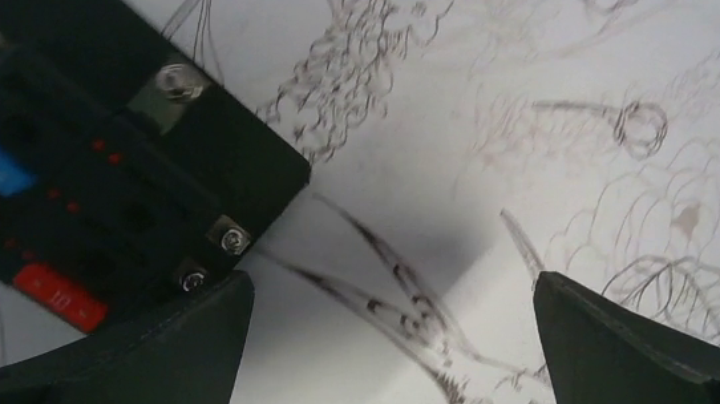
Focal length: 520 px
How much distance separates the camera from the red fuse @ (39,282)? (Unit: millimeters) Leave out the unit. 118
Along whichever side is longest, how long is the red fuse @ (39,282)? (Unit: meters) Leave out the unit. 0.020
